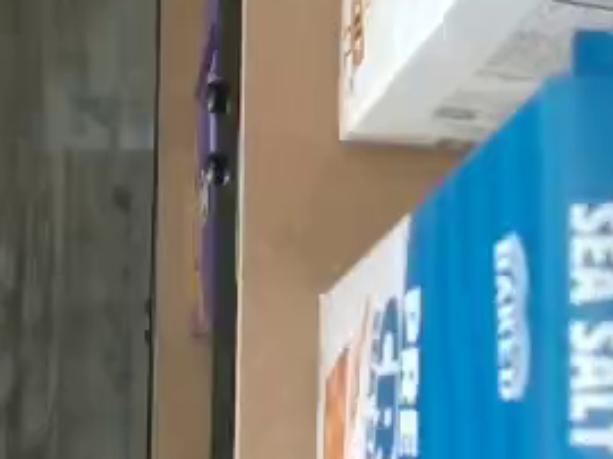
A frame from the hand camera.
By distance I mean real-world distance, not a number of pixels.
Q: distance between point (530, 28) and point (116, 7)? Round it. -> 0.88 metres
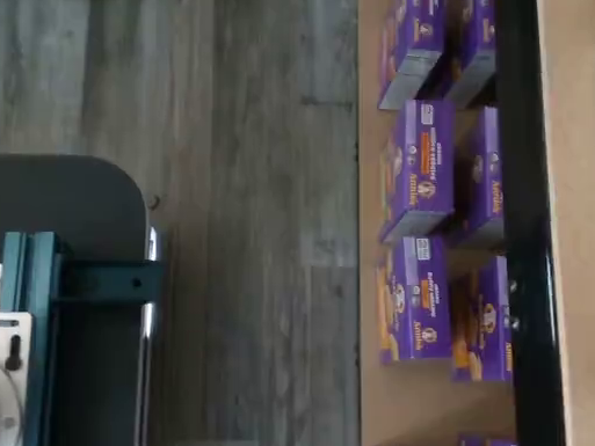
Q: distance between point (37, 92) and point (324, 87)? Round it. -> 0.45 metres
